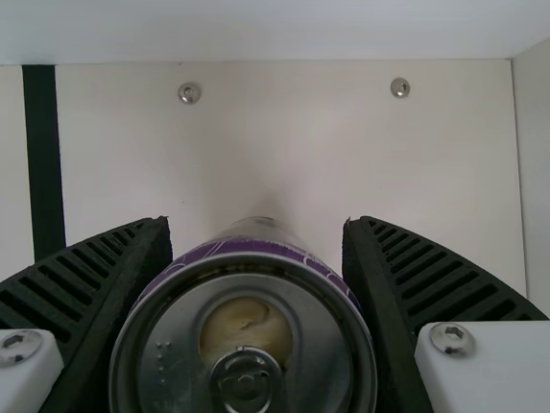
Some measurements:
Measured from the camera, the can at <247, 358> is 77 mm away.
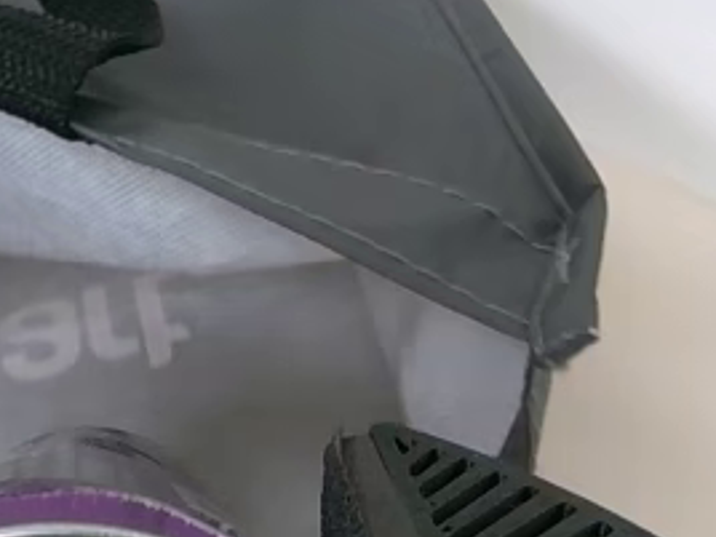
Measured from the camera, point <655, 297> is 449 mm away.
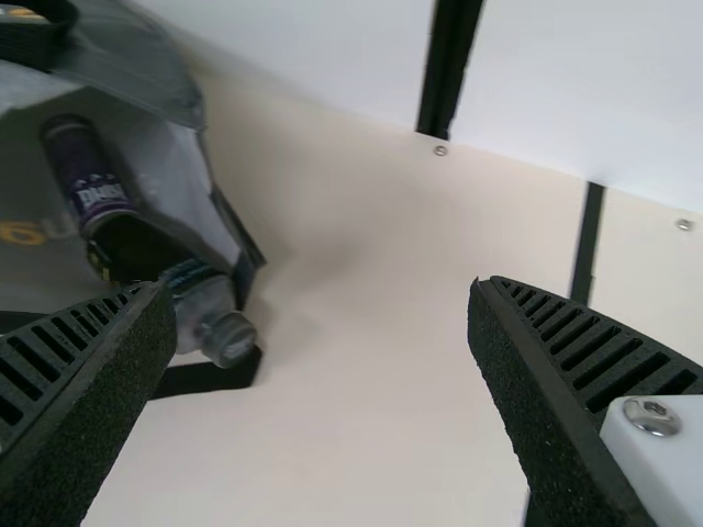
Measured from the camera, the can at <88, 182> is 392 mm away.
